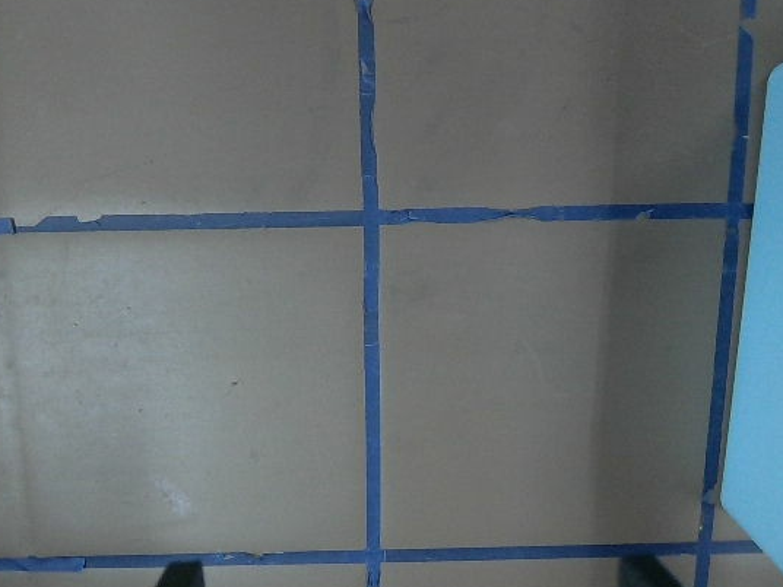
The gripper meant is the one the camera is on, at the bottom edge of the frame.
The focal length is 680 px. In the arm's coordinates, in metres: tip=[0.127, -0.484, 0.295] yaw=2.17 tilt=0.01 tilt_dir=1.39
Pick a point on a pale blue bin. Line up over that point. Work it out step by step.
Pale blue bin: at (770, 495)
Going straight down, the gripper lands at: (371, 361)
Offset right in the image ≈ 0.244 m
Offset up in the image ≈ -0.081 m
Image right, in the arm's axes = (cos(yaw), sin(yaw)) = (cos(2.17), sin(2.17)) = (-0.564, 0.826)
Image up, in the arm's axes = (-sin(yaw), cos(yaw)) = (-0.826, -0.564)
Move = offset right × image right + offset up × image up = 0.244 × (-0.564, 0.826) + (-0.081) × (-0.826, -0.564) = (-0.071, 0.247) m
New position = tip + move = (0.127, -0.484) + (-0.071, 0.247) = (0.056, -0.237) m
Length of the move = √((-0.071)² + 0.247²) = 0.257 m
Lined up to begin with (within 0.02 m)? 0.257 ≥ 0.02, so no
